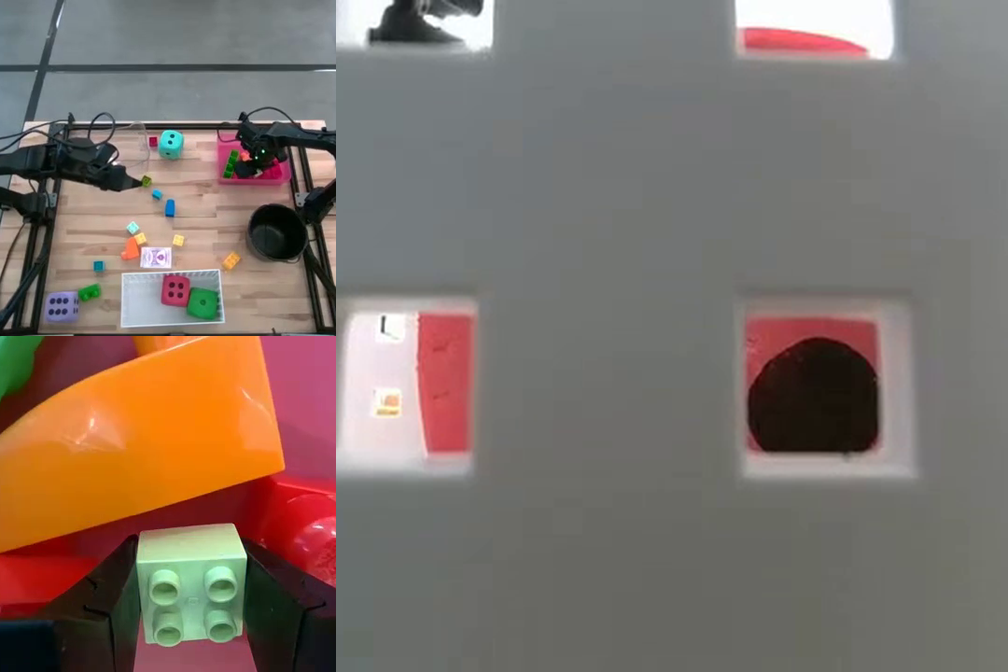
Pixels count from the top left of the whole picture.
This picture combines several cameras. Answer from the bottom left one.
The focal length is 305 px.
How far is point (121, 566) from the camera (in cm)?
8.0
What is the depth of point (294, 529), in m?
0.090
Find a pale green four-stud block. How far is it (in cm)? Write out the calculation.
Position in the image: (192, 583)
Edge pixels: (189, 527), (197, 640)
Size in the image = √((197 − 189)² + (640 − 527)²) = 113 px
Physical size ≈ 3.5 cm
Distance from the camera = focal length × physical size ÷ size in the image = 305 × 3.5 ÷ 113 = 9.4 cm
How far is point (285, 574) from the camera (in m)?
0.075
